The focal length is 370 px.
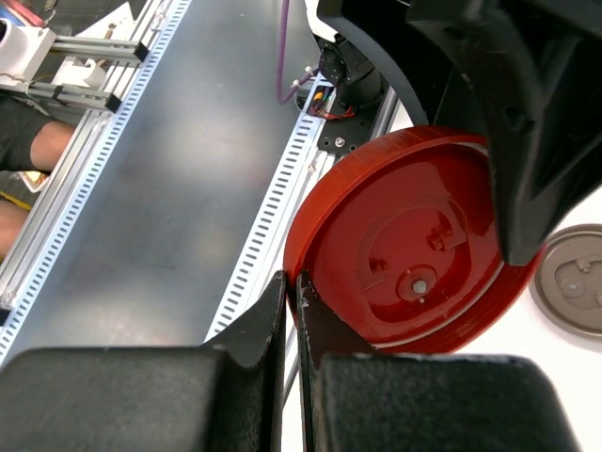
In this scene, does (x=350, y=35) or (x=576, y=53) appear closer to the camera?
(x=576, y=53)

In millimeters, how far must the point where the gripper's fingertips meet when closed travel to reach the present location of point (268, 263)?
358

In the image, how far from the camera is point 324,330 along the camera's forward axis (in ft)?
0.292

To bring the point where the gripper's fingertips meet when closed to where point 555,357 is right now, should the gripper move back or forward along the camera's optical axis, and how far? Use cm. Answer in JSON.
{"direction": "forward", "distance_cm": 21.8}

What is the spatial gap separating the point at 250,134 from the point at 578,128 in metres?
0.511

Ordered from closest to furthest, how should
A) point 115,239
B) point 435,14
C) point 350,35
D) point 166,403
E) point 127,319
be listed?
point 166,403, point 435,14, point 350,35, point 127,319, point 115,239

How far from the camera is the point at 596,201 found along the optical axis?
398 millimetres

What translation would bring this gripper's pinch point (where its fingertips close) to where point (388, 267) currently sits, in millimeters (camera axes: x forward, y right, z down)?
(15, 43, -3)

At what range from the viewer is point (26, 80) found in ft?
2.571

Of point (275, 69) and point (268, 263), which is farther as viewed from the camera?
point (275, 69)

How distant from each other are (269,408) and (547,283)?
42.5 cm

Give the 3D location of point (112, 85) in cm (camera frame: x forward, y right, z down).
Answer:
(74.2, -38.3, -29.3)

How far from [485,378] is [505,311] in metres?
0.168

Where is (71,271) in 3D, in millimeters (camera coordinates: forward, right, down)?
(615, -386, 71)

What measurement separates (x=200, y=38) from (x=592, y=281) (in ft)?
2.366

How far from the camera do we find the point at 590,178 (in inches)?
5.29

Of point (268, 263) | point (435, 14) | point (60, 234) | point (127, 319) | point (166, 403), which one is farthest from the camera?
point (60, 234)

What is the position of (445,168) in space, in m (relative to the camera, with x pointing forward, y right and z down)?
(0.147, 0.058, -0.024)

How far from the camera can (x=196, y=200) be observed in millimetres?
577

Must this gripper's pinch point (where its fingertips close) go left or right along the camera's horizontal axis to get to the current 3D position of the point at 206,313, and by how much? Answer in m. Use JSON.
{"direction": "left", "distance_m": 0.127}

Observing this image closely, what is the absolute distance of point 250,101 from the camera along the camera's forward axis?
607 millimetres

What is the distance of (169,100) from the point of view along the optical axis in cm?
67.1

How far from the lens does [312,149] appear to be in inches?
21.17

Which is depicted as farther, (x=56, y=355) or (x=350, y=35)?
(x=350, y=35)

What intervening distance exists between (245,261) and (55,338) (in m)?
0.348

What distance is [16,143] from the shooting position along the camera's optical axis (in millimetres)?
765

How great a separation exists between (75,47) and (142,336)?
0.655 meters
